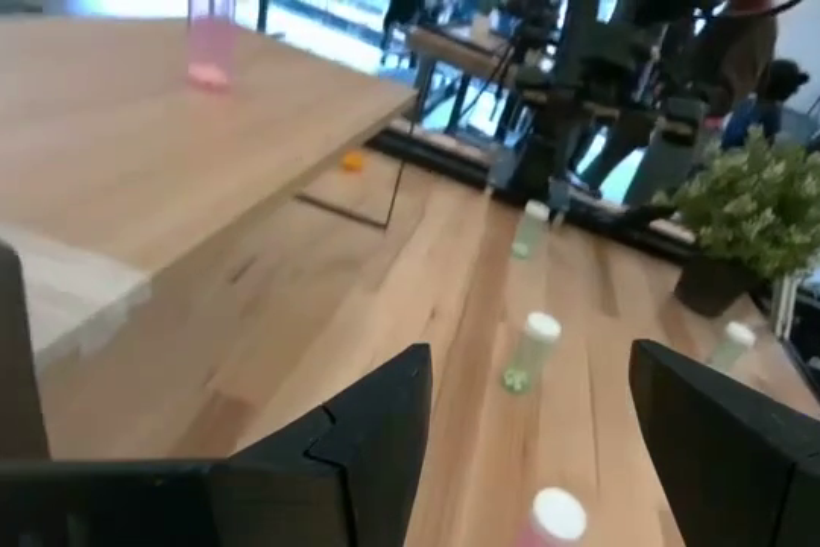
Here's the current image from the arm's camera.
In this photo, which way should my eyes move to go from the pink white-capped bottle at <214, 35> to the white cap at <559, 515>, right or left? Right
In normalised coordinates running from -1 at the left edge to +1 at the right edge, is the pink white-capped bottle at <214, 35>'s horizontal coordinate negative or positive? Negative
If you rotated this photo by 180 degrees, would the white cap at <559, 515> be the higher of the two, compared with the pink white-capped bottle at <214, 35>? Yes
